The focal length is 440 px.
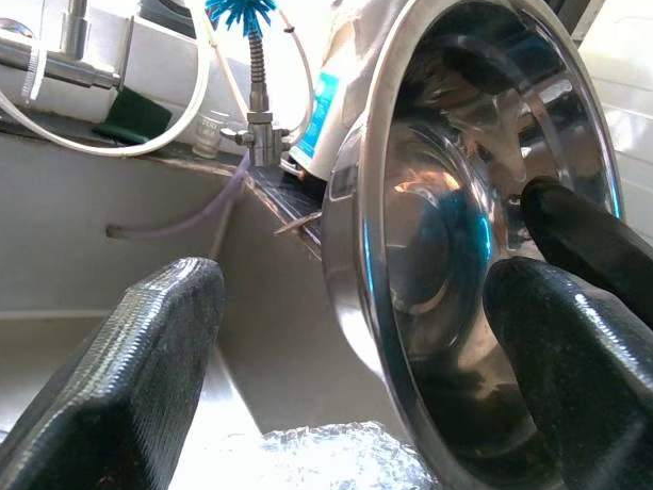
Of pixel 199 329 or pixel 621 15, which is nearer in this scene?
pixel 199 329

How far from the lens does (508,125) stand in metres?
0.176

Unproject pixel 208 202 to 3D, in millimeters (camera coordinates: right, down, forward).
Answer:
(-155, -55, 554)

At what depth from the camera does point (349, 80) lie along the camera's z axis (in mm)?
480

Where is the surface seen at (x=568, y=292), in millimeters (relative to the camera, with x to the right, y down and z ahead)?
(42, 8, 73)

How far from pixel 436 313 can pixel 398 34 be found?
10.8 centimetres

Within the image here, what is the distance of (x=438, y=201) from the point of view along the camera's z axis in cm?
17.6

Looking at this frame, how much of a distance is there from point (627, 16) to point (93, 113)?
0.720 m

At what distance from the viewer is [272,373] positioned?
1.517 feet

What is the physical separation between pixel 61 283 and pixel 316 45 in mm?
433

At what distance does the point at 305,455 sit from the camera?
15.4 centimetres

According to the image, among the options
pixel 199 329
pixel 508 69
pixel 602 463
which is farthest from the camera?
pixel 508 69

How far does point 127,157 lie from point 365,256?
463mm

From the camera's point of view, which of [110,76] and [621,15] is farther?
[621,15]

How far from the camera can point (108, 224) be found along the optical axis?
19.85 inches

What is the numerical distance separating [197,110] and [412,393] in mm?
503

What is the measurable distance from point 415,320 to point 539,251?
0.210 feet

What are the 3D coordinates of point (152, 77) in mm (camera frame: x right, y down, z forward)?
(-208, -201, 502)

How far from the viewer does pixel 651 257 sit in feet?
0.457

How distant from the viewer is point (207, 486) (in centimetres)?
13.1

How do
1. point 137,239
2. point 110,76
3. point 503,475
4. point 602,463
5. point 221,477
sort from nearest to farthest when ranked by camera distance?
point 602,463 → point 503,475 → point 221,477 → point 110,76 → point 137,239

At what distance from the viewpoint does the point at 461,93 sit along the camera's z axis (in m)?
0.170

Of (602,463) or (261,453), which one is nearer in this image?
(602,463)
